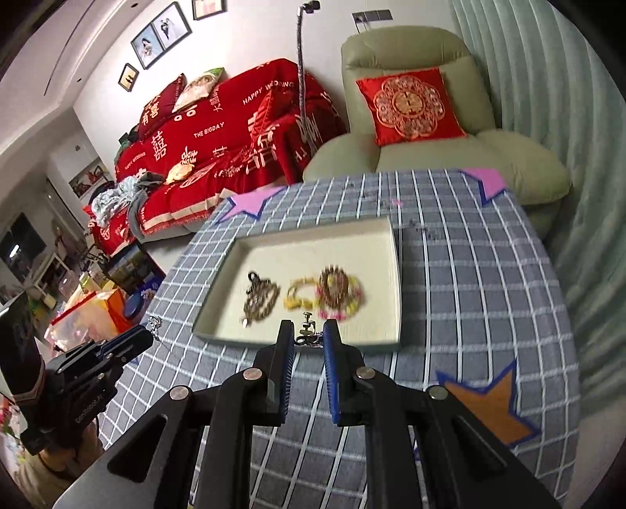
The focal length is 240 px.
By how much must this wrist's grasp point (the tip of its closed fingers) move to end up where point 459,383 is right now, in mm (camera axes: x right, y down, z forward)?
(163, 87, 68)

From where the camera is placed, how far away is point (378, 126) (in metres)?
0.876

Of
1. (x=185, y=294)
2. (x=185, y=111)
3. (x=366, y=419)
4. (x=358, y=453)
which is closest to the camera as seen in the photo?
(x=366, y=419)

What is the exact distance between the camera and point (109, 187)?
1888mm

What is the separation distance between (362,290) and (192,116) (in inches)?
75.32

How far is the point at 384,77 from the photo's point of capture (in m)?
0.796

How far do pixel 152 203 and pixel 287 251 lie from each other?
5.114 ft

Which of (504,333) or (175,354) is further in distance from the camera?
(175,354)

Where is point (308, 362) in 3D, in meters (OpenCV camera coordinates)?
(0.002, 0.115, 0.276)

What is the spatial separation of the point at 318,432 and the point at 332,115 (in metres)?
1.577

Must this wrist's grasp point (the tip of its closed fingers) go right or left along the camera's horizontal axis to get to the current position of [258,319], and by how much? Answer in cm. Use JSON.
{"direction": "left", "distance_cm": 7.1}

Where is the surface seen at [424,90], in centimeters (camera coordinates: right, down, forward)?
(50.4, -75.7, 73.0)

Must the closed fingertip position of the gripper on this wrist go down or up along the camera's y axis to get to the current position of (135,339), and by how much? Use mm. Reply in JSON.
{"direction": "down", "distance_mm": 27}

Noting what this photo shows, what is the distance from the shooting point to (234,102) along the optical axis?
133.5 centimetres

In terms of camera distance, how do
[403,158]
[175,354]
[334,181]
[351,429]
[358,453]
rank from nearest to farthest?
[358,453], [351,429], [175,354], [334,181], [403,158]

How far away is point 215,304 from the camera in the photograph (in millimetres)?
380

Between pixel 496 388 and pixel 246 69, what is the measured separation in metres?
2.097

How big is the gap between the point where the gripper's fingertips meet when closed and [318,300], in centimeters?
19.3

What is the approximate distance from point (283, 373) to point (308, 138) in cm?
106.6

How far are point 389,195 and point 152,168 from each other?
7.658ft

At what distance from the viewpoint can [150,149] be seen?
1753 millimetres

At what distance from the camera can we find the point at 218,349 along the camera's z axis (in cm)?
33.2

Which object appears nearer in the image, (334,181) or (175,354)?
(175,354)

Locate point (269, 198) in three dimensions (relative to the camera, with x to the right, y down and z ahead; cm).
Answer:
(-9.5, -17.9, 60.0)

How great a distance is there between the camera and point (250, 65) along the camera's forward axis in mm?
1293

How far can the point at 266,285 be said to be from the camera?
37.1 cm

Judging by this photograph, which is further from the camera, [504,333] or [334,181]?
[334,181]
